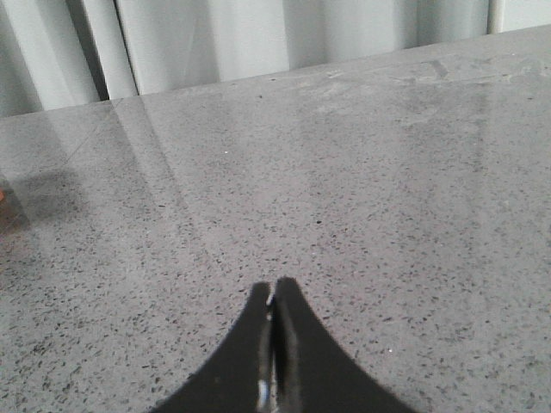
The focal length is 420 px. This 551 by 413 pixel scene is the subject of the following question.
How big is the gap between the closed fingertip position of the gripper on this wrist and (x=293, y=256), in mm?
130

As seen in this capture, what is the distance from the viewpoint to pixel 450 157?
321mm

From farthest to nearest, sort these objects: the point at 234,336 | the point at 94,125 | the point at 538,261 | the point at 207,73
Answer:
the point at 207,73 → the point at 94,125 → the point at 538,261 → the point at 234,336

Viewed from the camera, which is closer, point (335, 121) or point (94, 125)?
point (335, 121)

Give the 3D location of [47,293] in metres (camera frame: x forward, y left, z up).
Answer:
(0.251, 0.132, -0.057)

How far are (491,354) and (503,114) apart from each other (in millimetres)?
268

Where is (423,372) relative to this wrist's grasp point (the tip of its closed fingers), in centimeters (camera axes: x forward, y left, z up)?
(5.3, -5.7, -3.8)

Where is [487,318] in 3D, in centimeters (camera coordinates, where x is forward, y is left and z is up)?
(18.7, -9.4, -5.3)

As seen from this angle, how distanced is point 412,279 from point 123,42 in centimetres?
54.5

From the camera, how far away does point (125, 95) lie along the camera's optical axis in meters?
0.639

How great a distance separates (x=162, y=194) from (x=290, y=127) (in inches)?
6.06

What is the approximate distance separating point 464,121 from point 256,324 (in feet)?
1.134

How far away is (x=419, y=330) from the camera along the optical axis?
18.7cm

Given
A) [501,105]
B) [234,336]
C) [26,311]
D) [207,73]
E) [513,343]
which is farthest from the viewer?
[207,73]

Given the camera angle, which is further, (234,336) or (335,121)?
(335,121)

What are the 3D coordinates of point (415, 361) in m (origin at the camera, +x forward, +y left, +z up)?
(0.174, -0.058, -0.067)

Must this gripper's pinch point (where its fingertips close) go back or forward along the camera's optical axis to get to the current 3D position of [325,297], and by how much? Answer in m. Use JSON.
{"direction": "forward", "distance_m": 0.097}

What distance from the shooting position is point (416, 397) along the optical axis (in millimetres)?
161

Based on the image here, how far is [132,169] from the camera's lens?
396 mm

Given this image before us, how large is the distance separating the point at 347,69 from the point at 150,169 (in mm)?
331

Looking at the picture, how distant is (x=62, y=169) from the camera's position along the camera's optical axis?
423mm

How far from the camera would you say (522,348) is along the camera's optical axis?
172 mm

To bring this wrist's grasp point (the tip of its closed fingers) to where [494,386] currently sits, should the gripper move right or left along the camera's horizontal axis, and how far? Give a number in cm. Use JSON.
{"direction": "right", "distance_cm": 8.0}

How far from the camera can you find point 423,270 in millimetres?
220

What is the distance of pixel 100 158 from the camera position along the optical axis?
436 millimetres

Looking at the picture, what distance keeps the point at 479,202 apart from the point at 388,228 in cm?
6.1
